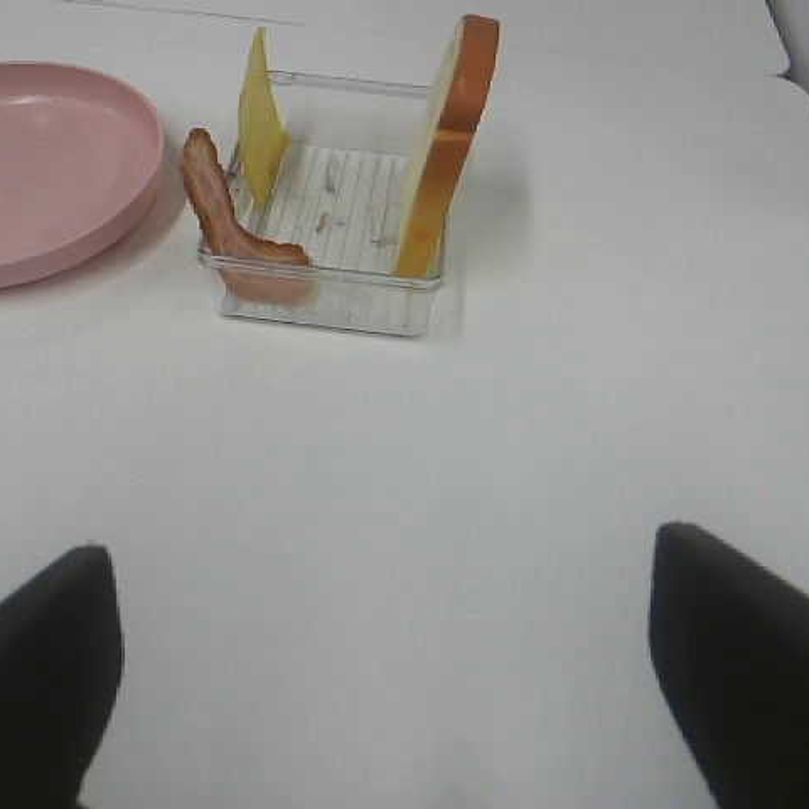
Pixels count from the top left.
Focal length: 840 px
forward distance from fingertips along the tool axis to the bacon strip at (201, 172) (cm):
34.5
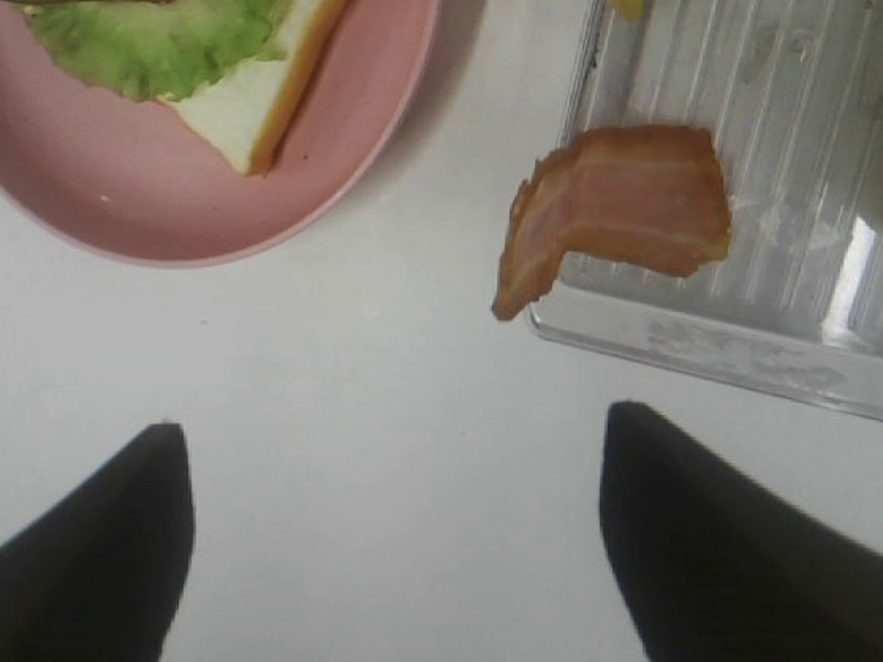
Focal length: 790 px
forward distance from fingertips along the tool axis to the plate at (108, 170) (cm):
21.2
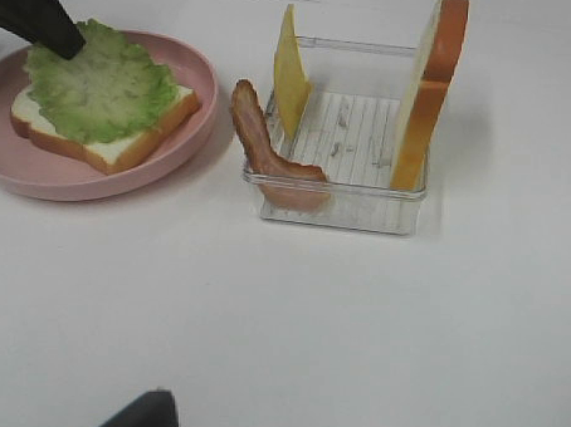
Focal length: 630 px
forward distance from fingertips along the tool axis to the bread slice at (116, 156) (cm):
38.4
